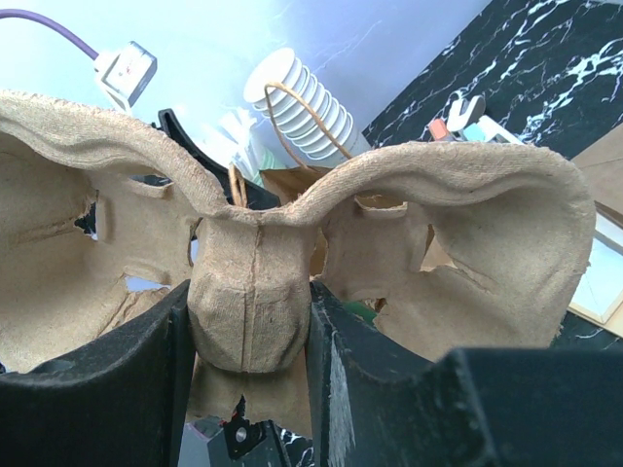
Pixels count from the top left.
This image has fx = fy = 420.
the surface at (259, 22) distance from lens - 650 mm.
the surface at (62, 83) → the surface at (259, 22) length - 312 mm.
3D distance between the surface at (34, 326) and the surface at (419, 361) - 137 mm.
camera range to the surface at (34, 326) - 143 mm.
Euclidean distance the surface at (128, 289) to the surface at (142, 27) - 570 mm.
closest to lens, the surface at (419, 361) or the surface at (369, 293) - The surface at (419, 361).
